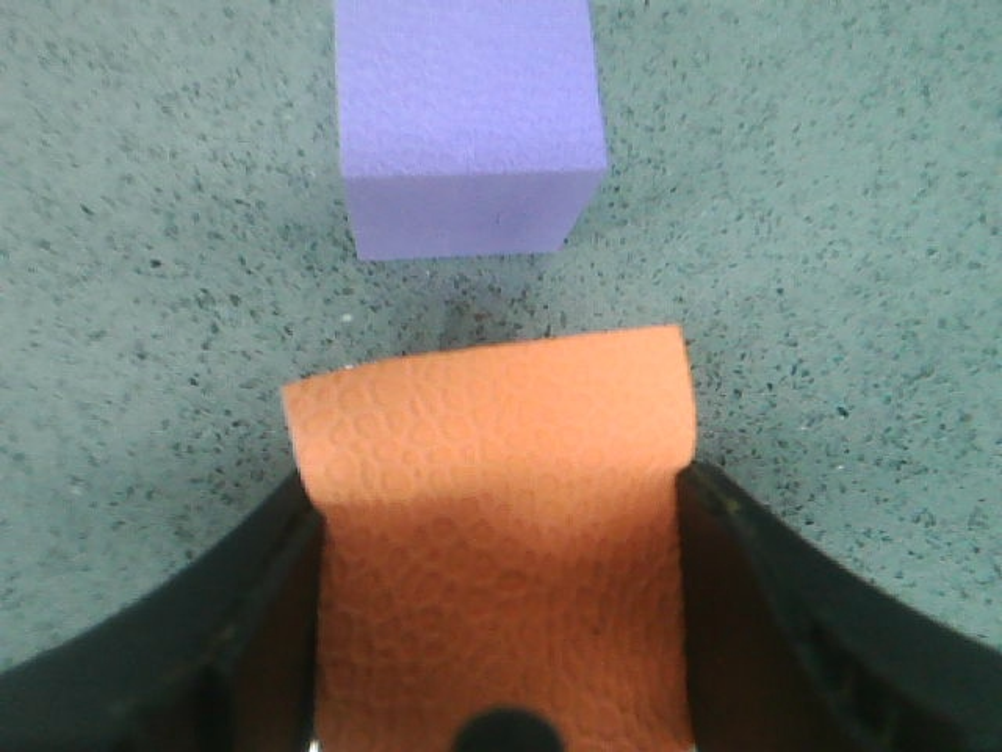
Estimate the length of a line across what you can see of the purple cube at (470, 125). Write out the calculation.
Actual size ~ 5.8 cm
Edge pixels: (340, 131), (601, 119)
Size in the image = sqrt((601 - 340)**2 + (131 - 119)**2) = 261 px
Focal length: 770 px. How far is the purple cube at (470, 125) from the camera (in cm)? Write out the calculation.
Distance from the camera = focal length * actual size / size in the image = 770 * 5.8 / 261 = 17.1 cm
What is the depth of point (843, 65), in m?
0.256
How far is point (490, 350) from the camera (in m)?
0.112
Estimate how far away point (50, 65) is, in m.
0.224
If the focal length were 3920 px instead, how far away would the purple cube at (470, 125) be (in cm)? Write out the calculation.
Distance from the camera = focal length * actual size / size in the image = 3920 * 5.8 / 261 = 87.1 cm
